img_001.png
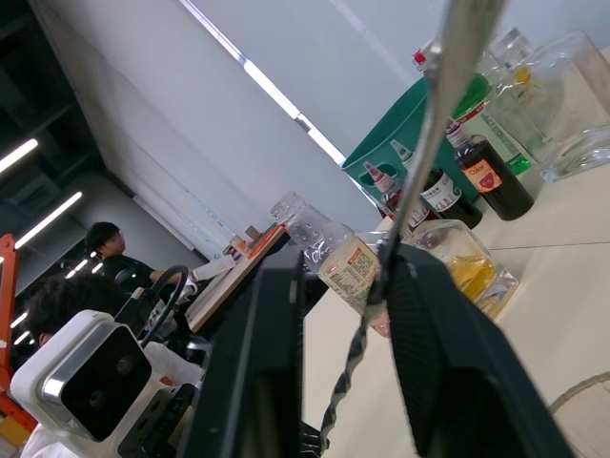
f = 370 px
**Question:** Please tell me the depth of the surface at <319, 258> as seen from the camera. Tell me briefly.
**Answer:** It's 400 mm away.

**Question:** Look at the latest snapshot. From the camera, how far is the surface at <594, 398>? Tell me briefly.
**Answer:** Estimated at 131 mm.

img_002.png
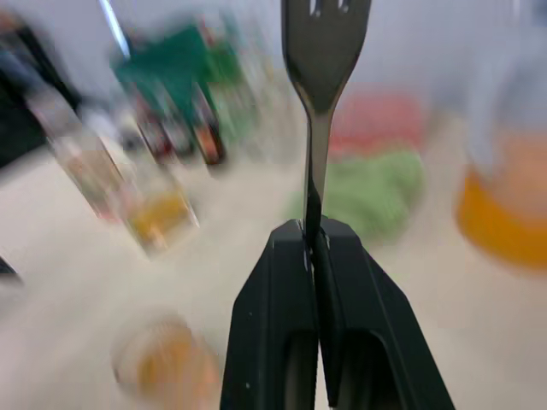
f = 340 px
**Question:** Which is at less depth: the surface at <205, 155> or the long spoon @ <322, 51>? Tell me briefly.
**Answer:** The long spoon @ <322, 51> is closest.

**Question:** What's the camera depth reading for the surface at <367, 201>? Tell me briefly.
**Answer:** About 407 mm from the camera.

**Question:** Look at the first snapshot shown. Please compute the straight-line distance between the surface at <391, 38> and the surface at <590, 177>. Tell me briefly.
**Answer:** ~670 mm

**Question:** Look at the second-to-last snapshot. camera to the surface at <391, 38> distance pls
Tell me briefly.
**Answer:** Around 899 mm.

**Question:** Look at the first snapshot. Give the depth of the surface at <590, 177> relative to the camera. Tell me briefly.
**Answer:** About 367 mm.

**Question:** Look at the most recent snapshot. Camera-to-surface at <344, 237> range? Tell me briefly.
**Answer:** I'd estimate 78 mm.

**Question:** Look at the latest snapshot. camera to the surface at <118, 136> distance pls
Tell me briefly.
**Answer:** 642 mm, roughly.

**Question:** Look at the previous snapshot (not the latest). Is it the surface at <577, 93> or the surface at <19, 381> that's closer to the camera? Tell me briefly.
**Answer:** Closer: the surface at <19, 381>

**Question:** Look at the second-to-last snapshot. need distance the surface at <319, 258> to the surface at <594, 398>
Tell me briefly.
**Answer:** roughly 284 mm

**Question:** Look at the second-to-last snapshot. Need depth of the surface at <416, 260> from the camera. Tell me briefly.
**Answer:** It's roughly 81 mm from the lens.

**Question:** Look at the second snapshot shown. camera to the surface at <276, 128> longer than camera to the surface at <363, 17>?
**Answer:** Yes.

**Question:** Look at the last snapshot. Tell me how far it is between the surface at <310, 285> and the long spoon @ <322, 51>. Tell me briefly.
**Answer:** Close to 52 mm.

